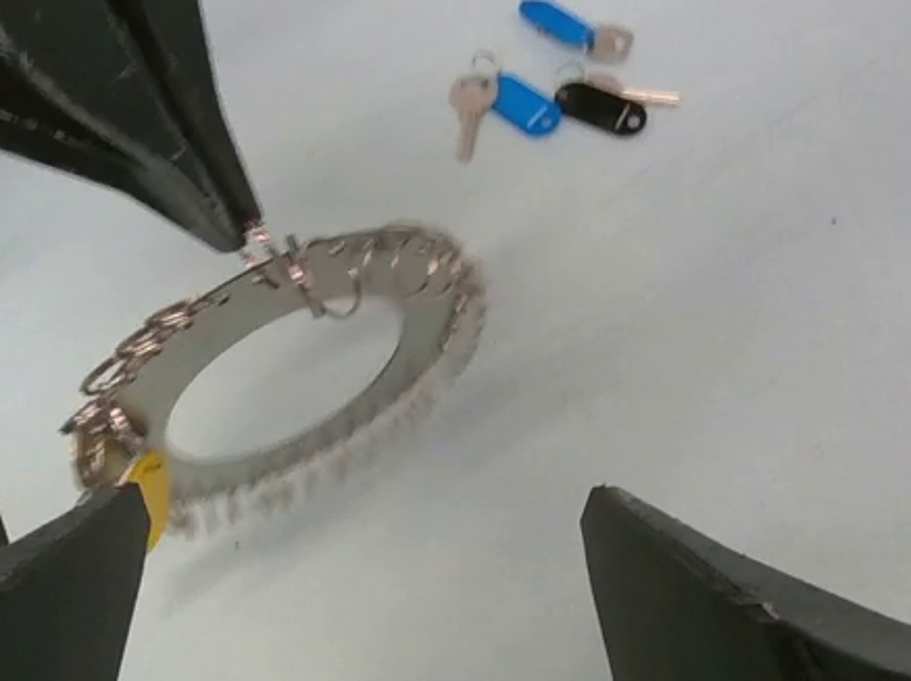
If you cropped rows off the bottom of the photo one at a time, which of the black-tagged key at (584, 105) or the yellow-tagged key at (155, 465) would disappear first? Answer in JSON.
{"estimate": "the yellow-tagged key"}
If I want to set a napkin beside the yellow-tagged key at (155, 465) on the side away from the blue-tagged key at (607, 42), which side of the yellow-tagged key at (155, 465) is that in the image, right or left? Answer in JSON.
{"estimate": "left"}
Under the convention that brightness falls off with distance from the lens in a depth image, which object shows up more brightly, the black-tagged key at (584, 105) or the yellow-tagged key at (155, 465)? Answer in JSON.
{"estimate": "the yellow-tagged key"}
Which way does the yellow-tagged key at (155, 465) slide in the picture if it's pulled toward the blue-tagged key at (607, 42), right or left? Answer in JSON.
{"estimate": "right"}
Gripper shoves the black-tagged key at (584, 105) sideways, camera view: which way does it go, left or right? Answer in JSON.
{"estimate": "right"}
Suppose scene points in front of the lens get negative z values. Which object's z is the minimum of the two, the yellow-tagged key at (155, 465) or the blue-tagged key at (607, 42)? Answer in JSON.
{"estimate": "the blue-tagged key"}
